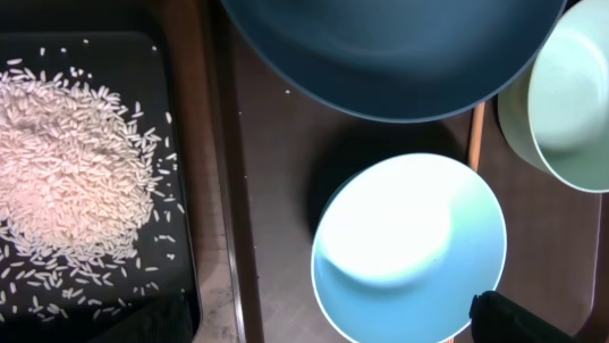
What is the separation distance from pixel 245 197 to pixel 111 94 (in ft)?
0.308

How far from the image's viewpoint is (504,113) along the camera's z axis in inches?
9.21

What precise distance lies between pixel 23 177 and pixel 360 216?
0.195 m

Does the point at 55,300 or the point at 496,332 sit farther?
the point at 55,300

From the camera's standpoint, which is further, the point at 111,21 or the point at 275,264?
the point at 275,264

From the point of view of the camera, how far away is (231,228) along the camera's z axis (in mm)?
234

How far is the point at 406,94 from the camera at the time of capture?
21.4 centimetres

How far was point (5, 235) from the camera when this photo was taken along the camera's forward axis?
0.703 ft

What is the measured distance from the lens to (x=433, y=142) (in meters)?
0.246

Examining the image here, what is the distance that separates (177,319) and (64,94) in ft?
0.559

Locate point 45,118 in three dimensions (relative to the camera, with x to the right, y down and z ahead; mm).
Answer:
(-138, -28, 207)

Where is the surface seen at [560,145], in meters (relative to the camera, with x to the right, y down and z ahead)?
(0.188, -0.019, 0.257)

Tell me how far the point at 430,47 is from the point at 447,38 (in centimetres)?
1.2

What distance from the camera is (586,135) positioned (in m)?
0.254

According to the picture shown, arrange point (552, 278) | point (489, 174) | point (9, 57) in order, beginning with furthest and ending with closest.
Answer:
point (552, 278), point (489, 174), point (9, 57)

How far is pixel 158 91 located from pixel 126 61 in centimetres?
2.2

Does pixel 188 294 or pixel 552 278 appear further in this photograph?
pixel 552 278

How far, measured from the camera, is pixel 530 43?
0.194 metres

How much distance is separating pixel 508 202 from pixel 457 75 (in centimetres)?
11.0

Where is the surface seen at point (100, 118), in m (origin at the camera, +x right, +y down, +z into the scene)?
(-0.113, -0.029, 0.212)

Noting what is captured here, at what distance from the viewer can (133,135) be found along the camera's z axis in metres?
0.218

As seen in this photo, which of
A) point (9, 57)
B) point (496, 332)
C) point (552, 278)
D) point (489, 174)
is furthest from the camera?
point (552, 278)

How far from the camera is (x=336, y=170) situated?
0.782 ft
